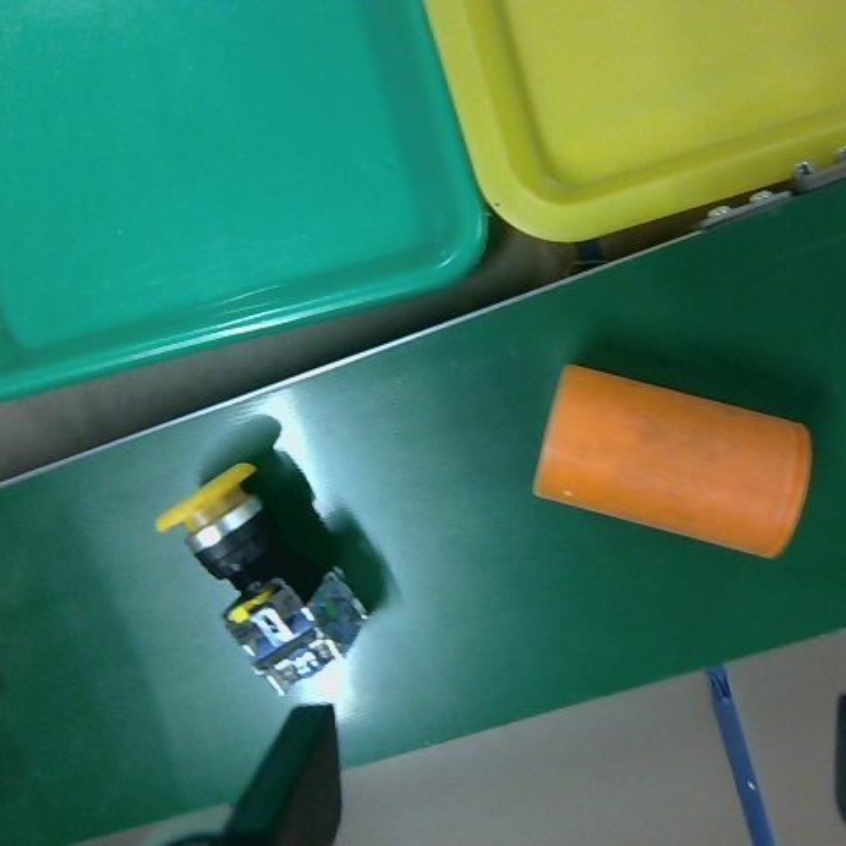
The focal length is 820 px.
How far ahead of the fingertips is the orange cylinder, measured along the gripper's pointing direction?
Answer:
approx. 94 mm
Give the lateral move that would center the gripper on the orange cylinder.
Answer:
right by 42 mm
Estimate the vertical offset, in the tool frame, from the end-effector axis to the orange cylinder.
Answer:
up by 34 mm
